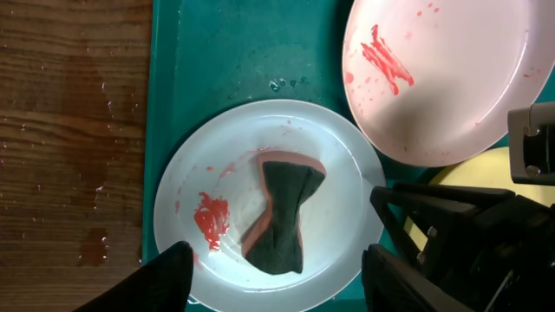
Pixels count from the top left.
- camera depth of the white round plate seen at 276,125: 221mm
